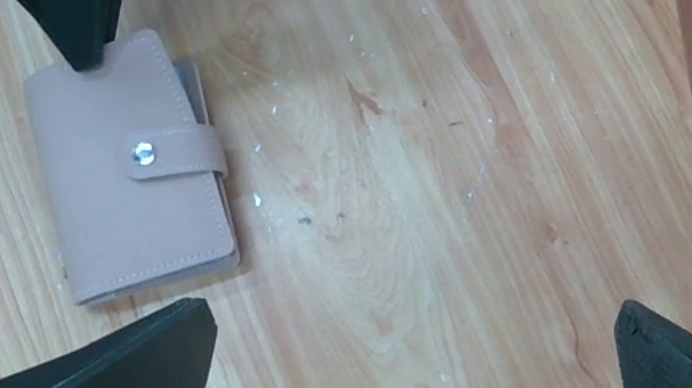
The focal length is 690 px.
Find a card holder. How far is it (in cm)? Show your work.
Location: (127, 136)
Edge pixels: (105, 56), (162, 283)
Apparent span = √((162 − 105)² + (283 − 56)²) = 234 px
Real span ≈ 10.2 cm
Depth = focal length × real span ÷ apparent span = 690 × 10.2 ÷ 234 = 30.1 cm
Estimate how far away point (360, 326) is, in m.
0.316
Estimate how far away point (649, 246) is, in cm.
33.1
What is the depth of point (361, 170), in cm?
33.5
